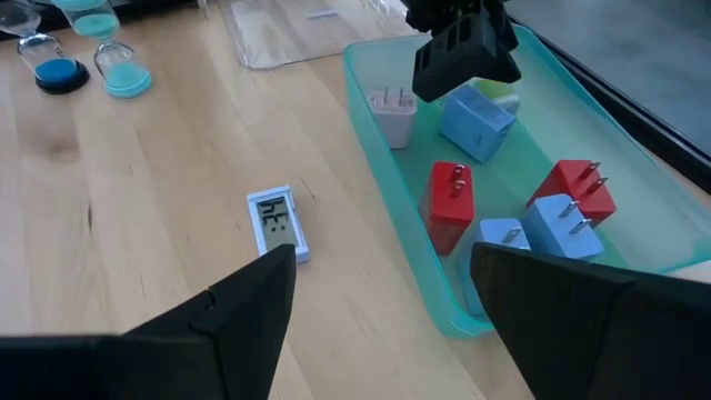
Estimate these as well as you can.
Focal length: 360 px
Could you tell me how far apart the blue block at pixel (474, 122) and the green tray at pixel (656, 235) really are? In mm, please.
approx. 162 millimeters

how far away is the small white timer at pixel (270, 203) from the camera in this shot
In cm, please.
approx. 28.5 centimeters

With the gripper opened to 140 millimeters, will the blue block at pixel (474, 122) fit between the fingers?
yes

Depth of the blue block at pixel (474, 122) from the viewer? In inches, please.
approx. 12.2 inches

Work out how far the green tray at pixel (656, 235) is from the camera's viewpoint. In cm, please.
approx. 27.4 centimeters

